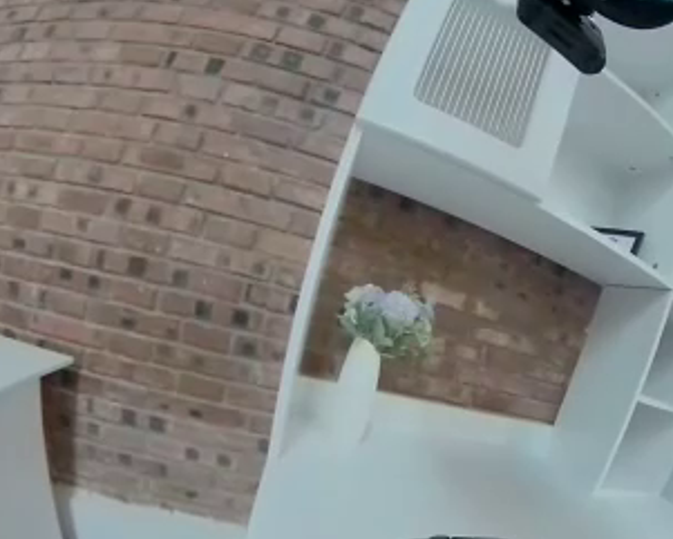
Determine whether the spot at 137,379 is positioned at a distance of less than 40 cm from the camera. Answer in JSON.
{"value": false}
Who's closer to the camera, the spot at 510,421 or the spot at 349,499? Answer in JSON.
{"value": "spot at 349,499"}
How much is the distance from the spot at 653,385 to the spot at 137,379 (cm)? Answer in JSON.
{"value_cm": 135.5}
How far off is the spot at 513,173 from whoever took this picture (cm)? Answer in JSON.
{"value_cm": 46.4}
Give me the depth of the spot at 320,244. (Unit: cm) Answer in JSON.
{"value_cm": 47.6}
